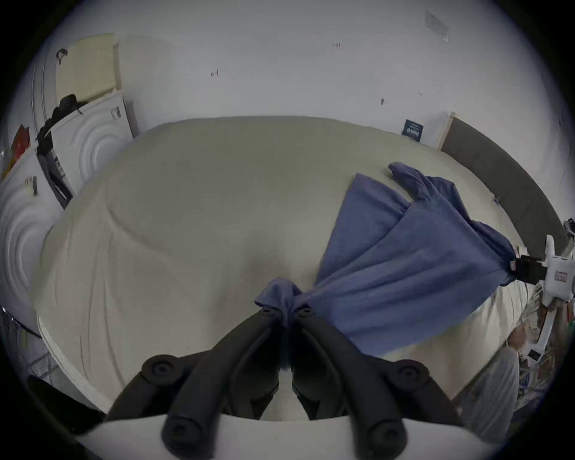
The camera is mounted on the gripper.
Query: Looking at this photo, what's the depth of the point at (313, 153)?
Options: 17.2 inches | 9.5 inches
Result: 17.2 inches
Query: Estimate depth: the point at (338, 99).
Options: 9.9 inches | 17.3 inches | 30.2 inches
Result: 30.2 inches
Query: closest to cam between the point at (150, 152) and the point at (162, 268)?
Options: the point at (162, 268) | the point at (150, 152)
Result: the point at (162, 268)
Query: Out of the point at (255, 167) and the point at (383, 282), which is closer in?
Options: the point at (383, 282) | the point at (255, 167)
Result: the point at (383, 282)
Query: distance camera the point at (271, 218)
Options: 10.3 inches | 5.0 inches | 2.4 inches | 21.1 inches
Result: 10.3 inches
